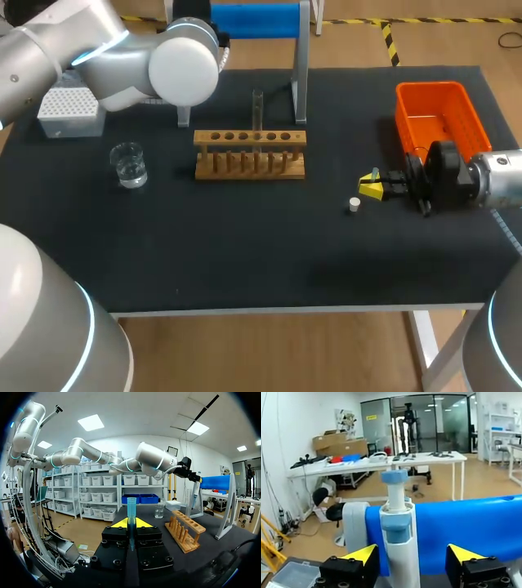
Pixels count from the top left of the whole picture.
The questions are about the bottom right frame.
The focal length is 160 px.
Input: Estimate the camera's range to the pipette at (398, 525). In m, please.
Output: 0.09m.
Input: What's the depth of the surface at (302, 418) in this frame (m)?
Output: 2.44m.
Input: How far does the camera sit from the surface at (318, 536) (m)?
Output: 1.81m.
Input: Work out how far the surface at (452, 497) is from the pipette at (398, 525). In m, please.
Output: 2.41m.
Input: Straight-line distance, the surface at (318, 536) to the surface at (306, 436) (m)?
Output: 1.94m.
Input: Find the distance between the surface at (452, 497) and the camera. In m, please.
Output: 2.31m.
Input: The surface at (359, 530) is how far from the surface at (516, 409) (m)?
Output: 5.25m.
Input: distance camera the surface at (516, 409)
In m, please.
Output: 3.05m.
